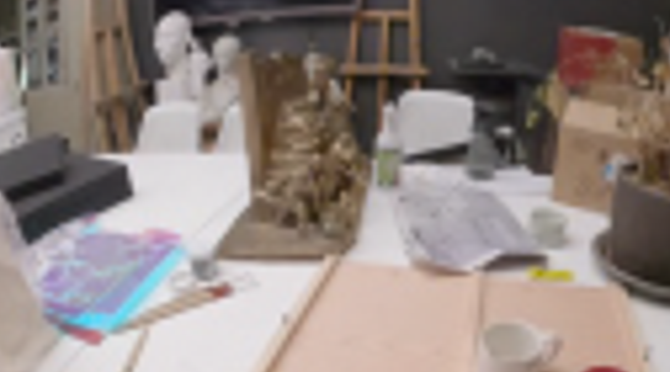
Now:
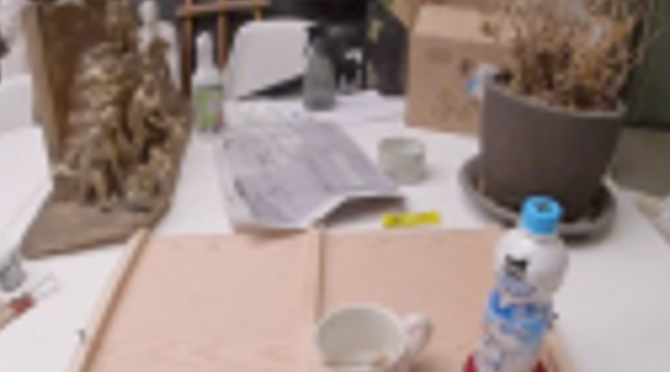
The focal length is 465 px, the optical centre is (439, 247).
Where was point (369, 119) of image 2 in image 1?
[522, 193]
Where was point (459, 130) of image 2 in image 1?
[595, 208]
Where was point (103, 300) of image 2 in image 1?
[304, 298]
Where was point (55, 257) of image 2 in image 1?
[251, 261]
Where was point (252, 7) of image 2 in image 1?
[412, 75]
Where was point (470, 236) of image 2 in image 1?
[595, 292]
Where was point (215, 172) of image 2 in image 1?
[392, 218]
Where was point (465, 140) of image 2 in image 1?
[598, 217]
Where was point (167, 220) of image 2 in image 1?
[355, 249]
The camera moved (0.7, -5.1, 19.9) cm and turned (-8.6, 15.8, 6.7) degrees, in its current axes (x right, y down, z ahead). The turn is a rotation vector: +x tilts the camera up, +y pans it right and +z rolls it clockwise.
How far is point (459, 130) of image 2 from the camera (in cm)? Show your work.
Match in image 1: (595, 208)
Lens distortion: too large to triangulate
Depth by eye ≈ 100.4 cm
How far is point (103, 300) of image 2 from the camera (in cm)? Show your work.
Match in image 1: (304, 298)
Lens distortion: too large to triangulate
Depth by eye ≈ 47.1 cm
